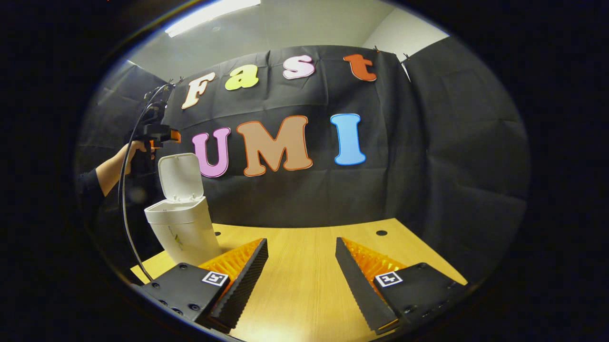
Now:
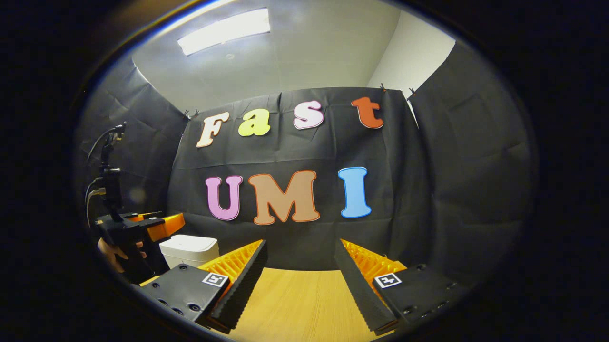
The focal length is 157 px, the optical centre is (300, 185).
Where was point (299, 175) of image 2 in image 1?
[290, 120]
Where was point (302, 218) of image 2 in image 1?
[294, 166]
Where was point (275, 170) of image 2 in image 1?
[264, 118]
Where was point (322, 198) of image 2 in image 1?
[314, 144]
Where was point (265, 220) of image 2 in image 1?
[256, 170]
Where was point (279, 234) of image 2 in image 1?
[271, 185]
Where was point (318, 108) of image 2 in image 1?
[308, 61]
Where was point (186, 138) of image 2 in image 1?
[171, 103]
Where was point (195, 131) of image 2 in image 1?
[180, 95]
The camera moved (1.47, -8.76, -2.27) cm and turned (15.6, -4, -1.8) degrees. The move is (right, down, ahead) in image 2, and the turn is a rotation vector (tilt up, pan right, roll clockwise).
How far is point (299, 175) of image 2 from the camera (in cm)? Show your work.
Match in image 1: (290, 120)
Lens distortion: too large to triangulate
Estimated depth ≈ 77.5 cm
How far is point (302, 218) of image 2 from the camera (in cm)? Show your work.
Match in image 1: (294, 166)
Lens distortion: small
Without the rotation = (294, 166) rotated by (-15.6, 4, 1.8) degrees = (305, 209)
Disparity in y = 209 - 218 = -9 px, too small to triangulate
Estimated depth ≈ 74.6 cm
